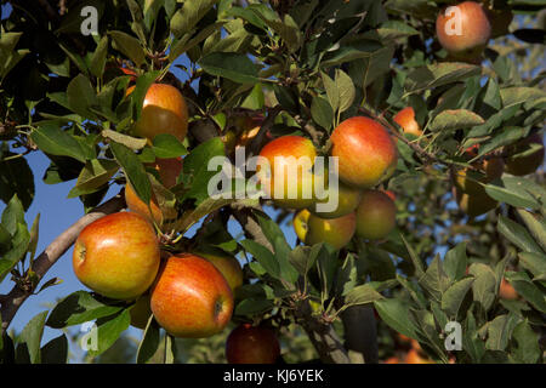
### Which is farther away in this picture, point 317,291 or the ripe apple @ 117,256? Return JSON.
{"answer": "point 317,291"}

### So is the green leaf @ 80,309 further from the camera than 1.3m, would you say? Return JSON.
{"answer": false}

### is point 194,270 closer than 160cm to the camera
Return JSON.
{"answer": true}

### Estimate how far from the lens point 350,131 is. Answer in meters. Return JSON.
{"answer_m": 0.748}

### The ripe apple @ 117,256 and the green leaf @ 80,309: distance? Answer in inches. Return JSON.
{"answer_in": 2.8}

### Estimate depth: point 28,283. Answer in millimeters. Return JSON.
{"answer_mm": 663}

